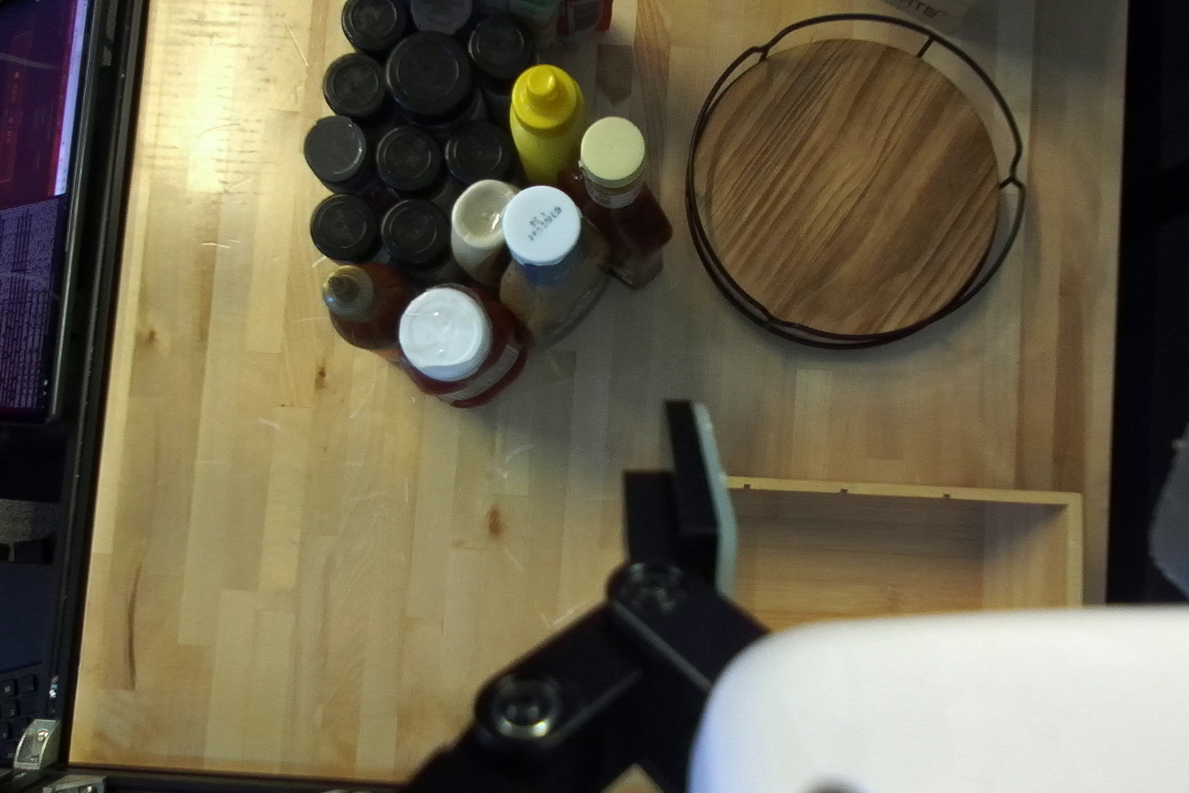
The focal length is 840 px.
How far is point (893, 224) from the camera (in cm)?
62.3
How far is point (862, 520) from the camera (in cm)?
62.8
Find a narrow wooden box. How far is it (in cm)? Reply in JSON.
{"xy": [855, 548], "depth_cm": 62.7}
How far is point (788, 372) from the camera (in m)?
0.64
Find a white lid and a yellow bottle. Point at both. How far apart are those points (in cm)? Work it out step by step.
White lid: at (443, 329), depth: about 49.4 cm
Yellow bottle: at (545, 95), depth: about 49.9 cm
Difference in the image plane: about 15.2 cm
Depth difference = 49.9 - 49.4 = 0.5 cm
Distance = sqrt(difference in the image plane^2 + depth difference^2) = sqrt(15.2^2 + 0.5^2) = 15.2 cm
